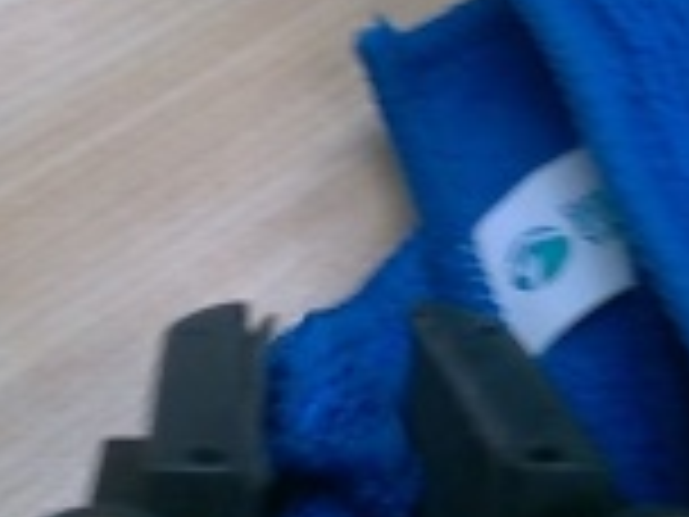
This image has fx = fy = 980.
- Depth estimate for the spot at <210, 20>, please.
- 15.4 centimetres
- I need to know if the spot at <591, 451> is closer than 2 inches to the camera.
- no
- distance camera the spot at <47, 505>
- 10.7 centimetres
